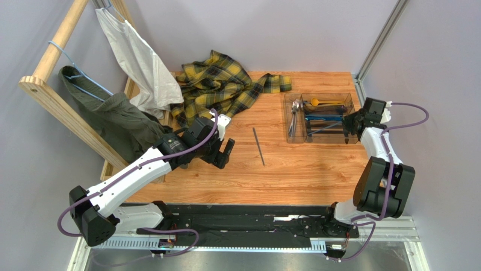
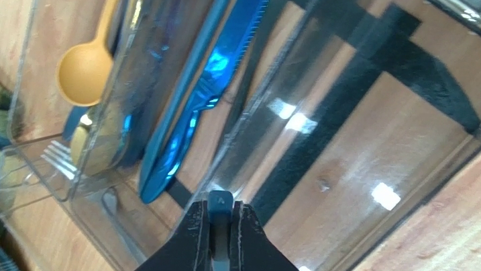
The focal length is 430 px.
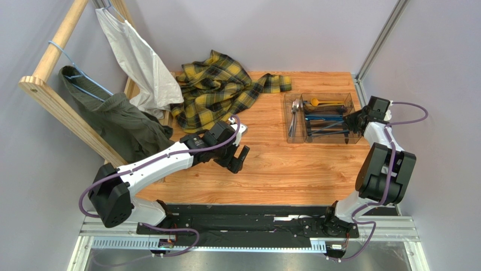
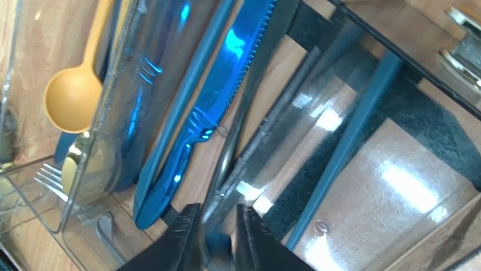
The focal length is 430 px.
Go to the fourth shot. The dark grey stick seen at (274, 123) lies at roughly 23 centimeters from the camera.
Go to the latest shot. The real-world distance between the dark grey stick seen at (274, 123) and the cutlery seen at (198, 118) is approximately 5 centimeters.
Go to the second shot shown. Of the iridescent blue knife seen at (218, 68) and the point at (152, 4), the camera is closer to the point at (152, 4).
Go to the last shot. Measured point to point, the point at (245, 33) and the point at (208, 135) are 6 centimeters apart.
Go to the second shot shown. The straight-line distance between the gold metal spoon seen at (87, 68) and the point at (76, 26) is 6 centimeters.
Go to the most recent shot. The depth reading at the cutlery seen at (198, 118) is 26 centimeters.
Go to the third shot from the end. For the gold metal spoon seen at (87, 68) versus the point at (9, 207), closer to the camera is the gold metal spoon seen at (87, 68).
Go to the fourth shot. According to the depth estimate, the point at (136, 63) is 22 centimeters from the camera.
